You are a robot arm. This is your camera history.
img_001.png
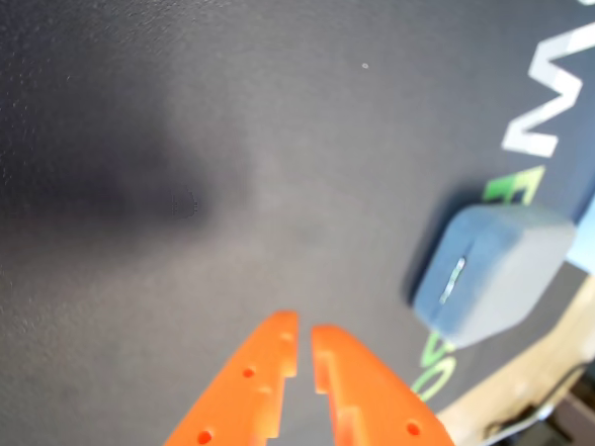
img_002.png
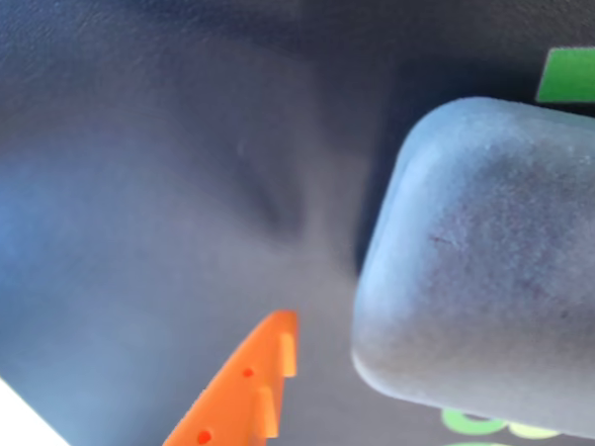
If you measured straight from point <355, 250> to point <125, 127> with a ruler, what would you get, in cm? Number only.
12.4
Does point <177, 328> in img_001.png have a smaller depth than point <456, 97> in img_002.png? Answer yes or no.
no
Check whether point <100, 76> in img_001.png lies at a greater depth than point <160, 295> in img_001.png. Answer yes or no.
no
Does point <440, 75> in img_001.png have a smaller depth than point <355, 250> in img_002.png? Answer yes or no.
no
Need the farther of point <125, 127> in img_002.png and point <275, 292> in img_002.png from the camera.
point <275, 292> in img_002.png
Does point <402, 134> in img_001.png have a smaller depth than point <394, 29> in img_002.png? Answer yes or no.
no
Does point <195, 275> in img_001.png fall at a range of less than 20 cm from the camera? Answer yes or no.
yes
